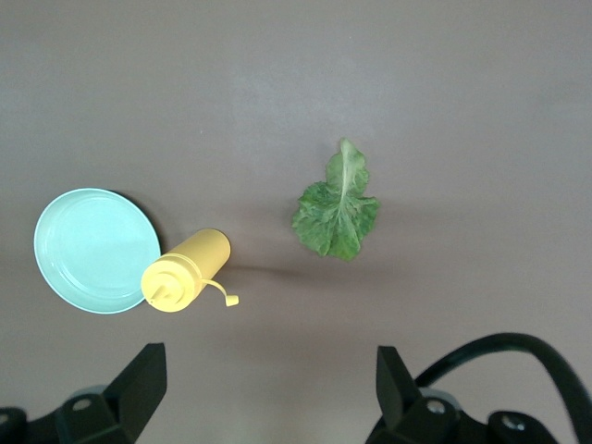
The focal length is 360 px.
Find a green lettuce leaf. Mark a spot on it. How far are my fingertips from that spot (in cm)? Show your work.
Where the fingertips would meet: pixel (274, 353), depth ≈ 16.4 cm
Green lettuce leaf: pixel (337, 208), depth ≈ 51.8 cm
Forward = object depth − fingertip depth = 51.8 − 16.4 = 35.4 cm
Right of the fingertips ≈ 6.7 cm
Down from the fingertips ≈ -8.1 cm
Distance = √(forward² + right² + down²) = √(35.4² + 6.7² + (-8.1)²) = 36.9 cm
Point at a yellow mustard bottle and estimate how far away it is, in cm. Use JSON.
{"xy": [185, 271], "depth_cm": 39.2}
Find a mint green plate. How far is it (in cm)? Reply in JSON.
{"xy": [93, 250], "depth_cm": 56.3}
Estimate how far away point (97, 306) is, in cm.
56.6
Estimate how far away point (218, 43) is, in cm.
49.5
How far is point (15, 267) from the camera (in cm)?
58.1
